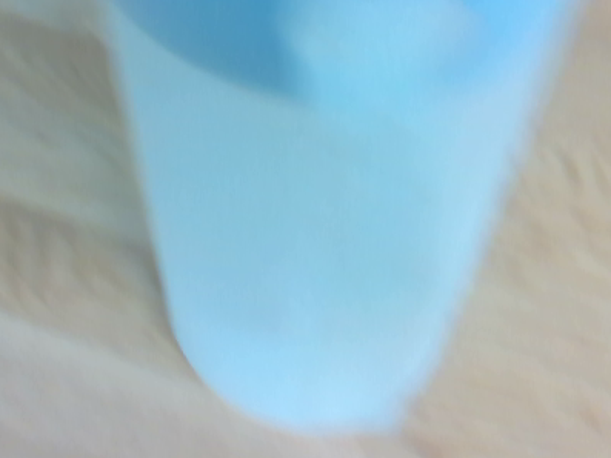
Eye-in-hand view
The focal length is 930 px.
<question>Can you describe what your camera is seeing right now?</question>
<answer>A very blurry close-up of a light blue object with a rounded end and a darker blue area at the top, against a beige, wood-like background.</answer>
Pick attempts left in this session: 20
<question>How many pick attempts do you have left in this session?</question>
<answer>20 pick attempts</answer>
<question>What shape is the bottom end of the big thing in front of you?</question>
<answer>Rounded</answer>
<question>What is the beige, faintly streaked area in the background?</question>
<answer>Possibly a wooden surface, but it's blurry</answer>
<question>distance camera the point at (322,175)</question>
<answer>8.7 inches or so.</answer>
